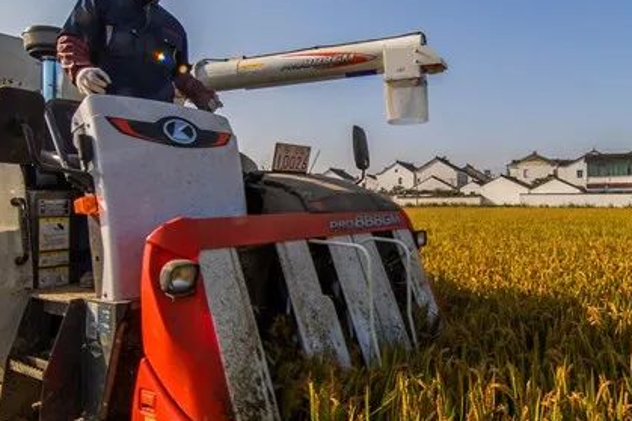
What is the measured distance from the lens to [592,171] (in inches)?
2933

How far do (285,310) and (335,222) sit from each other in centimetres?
50

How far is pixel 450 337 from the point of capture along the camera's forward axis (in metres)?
3.51

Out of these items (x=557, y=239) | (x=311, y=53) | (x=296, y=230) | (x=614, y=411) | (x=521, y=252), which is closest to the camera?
(x=614, y=411)

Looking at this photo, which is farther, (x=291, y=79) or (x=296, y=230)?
(x=291, y=79)

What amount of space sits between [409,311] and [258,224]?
111cm

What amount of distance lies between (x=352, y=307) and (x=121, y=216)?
1.15 m

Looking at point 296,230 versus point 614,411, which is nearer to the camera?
point 614,411

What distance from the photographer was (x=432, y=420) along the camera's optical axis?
7.28ft

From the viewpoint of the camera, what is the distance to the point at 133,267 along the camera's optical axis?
2777 millimetres

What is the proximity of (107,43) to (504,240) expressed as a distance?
9.92m

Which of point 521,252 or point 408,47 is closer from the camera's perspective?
point 408,47

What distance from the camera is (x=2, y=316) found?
336cm

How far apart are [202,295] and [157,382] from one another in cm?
35

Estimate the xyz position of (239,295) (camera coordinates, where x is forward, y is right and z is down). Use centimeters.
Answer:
(262, -29, 33)

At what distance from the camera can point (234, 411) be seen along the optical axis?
240 cm

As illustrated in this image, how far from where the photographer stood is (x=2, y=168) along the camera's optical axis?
3.50 m

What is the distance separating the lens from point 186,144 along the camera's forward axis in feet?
9.98

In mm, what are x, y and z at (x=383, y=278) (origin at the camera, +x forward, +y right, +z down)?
(3384, 378, 356)

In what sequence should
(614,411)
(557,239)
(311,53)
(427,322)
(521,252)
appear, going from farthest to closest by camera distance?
(557,239) → (521,252) → (311,53) → (427,322) → (614,411)

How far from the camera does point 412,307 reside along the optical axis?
366cm

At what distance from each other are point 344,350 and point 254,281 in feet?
1.75

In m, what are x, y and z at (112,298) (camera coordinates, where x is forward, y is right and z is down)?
(2.73, -0.81, 0.35)
